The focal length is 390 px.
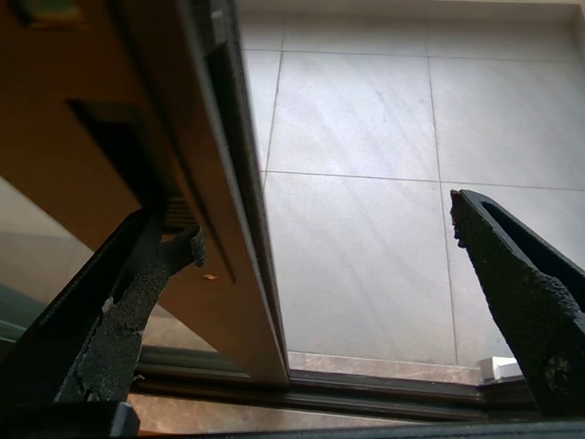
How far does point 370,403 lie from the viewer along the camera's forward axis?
3.519ft

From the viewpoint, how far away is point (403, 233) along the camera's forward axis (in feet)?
4.311

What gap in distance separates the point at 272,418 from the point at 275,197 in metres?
0.684

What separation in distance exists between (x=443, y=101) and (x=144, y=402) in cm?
147.7

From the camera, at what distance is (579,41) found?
1.662 m

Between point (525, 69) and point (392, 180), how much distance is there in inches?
31.55

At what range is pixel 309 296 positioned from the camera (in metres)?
1.228

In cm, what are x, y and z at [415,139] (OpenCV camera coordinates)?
(45.3, -29.5, 146.8)

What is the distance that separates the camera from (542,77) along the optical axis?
5.287 feet

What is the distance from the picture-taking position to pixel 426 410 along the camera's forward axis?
1071 mm

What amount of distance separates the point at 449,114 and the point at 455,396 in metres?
1.004

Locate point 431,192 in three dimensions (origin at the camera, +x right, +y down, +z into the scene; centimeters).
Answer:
(48.0, -9.2, 138.0)

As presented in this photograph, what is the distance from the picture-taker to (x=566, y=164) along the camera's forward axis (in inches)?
57.09

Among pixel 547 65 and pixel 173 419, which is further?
pixel 547 65

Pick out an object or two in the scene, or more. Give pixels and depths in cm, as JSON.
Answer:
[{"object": "floor track", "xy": [374, 396], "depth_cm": 108.3}]

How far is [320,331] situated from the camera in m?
1.186
